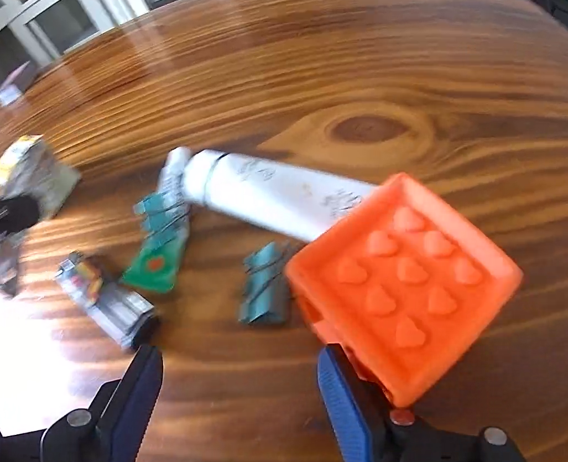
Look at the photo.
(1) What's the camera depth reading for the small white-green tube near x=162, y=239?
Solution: 17.0 cm
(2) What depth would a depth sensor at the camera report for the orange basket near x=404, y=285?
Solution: 9.4 cm
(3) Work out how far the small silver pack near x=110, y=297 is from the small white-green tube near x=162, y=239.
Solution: 4.1 cm
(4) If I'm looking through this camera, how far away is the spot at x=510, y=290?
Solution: 8.3 cm
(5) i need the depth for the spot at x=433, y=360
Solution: 8.0 cm
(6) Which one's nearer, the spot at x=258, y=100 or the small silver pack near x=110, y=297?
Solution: The small silver pack near x=110, y=297
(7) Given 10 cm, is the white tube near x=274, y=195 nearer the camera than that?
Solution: No
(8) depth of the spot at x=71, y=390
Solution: 14.0 cm
